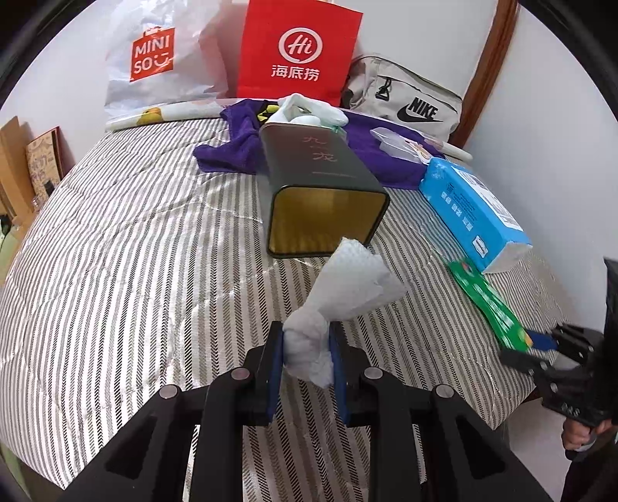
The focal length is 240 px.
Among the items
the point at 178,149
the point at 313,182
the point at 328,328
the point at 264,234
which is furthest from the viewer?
the point at 178,149

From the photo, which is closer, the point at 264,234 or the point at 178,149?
the point at 264,234

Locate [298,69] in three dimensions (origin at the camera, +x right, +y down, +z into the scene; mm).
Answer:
(-13, -398, 352)

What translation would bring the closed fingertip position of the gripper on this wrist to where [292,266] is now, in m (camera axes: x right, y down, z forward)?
(-0.009, -0.036, 0.041)

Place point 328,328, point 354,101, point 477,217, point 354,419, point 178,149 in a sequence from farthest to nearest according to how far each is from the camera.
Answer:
point 354,101, point 178,149, point 477,217, point 328,328, point 354,419

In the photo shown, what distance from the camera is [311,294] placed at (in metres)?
0.125

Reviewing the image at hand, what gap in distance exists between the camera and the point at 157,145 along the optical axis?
0.861 ft

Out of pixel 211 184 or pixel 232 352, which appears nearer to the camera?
pixel 232 352

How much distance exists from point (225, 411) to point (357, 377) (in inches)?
1.74

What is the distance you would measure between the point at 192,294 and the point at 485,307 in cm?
25.7

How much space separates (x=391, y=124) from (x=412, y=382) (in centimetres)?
47.8

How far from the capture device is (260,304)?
0.148m

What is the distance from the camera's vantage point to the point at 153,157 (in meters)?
0.242

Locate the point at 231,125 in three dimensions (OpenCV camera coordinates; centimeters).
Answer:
(-9.5, -18.5, 25.8)

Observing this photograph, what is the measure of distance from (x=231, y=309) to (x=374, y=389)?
0.103m

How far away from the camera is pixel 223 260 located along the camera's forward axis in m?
0.163

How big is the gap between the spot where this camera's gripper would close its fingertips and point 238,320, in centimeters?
4.1

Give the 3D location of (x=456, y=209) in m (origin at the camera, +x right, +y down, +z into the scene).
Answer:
(0.178, -0.069, 0.233)

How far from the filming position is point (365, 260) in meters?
0.133

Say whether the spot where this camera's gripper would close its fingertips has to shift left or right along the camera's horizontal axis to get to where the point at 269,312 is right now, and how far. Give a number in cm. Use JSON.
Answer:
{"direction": "left", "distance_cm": 2.2}

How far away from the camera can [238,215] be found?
195 mm

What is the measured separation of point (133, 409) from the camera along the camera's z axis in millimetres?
89

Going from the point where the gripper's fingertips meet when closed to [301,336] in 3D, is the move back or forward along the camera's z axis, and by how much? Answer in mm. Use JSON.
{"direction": "back", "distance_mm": 21}

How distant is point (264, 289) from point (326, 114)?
0.715 feet

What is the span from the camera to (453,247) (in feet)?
0.753

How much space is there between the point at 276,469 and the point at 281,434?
0.071 feet

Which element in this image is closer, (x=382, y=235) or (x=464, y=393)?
(x=464, y=393)
